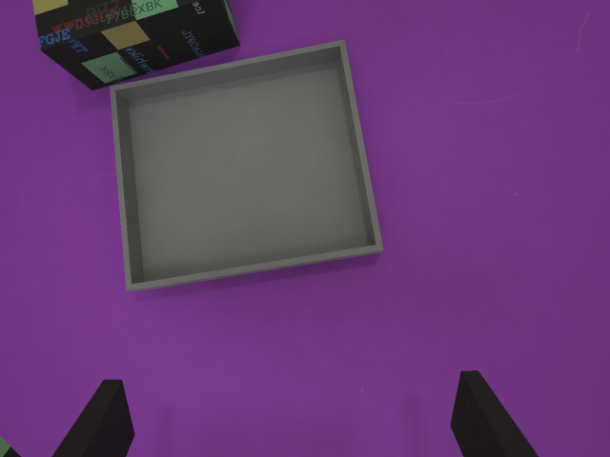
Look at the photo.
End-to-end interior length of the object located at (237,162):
86 mm
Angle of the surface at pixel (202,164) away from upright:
90°
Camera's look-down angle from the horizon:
80°
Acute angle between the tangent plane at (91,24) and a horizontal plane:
0°
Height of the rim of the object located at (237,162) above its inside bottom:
9 mm
